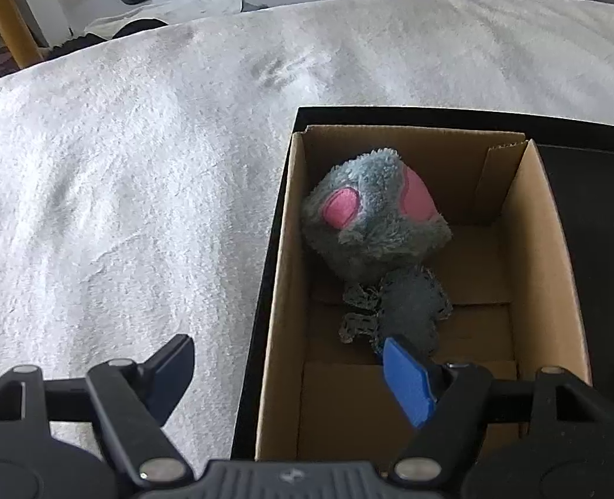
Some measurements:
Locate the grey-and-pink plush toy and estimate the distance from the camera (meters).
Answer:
(372, 218), 0.221 m
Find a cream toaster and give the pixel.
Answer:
I don't see the cream toaster anywhere in the frame.
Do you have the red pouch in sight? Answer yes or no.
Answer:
No
